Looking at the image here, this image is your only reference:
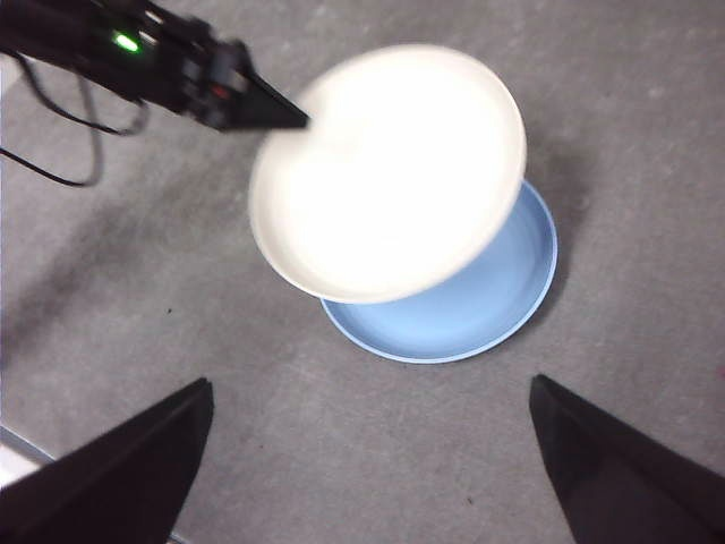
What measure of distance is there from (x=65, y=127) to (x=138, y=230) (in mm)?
241

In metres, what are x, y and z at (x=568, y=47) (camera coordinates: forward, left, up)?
(0.530, -0.203, 0.231)

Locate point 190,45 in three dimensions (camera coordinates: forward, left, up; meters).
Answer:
(0.334, 0.117, 0.146)

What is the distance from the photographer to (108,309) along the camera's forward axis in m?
0.502

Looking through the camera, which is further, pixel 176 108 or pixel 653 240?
pixel 653 240

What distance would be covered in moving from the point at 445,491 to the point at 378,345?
11.4 cm

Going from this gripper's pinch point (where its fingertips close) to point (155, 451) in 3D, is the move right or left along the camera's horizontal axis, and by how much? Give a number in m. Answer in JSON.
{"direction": "left", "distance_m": 0.041}

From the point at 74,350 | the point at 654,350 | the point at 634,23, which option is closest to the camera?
the point at 654,350

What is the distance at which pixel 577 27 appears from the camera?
54.0 cm

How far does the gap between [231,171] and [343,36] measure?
226mm

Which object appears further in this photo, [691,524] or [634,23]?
[634,23]

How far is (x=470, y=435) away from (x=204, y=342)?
9.62 inches

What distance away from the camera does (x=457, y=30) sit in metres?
0.584

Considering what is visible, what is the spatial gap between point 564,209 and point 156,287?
0.387m

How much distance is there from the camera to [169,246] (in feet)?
1.714

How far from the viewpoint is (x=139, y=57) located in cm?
32.4

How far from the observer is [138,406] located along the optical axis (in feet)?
1.449

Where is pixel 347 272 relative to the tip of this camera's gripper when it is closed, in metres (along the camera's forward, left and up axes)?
(0.239, 0.018, 0.028)

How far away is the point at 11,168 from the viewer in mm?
651

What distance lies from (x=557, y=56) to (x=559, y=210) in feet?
0.629

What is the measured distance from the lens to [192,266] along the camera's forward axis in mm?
502

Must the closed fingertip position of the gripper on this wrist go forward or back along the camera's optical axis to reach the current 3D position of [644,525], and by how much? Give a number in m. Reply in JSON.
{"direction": "back", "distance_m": 0.043}

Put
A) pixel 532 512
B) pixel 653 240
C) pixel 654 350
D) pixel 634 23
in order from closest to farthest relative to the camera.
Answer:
pixel 532 512, pixel 654 350, pixel 653 240, pixel 634 23

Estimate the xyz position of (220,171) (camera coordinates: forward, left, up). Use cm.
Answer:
(55.7, 16.4, 10.8)

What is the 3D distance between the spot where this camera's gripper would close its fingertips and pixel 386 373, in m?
0.287

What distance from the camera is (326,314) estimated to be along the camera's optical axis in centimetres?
44.3
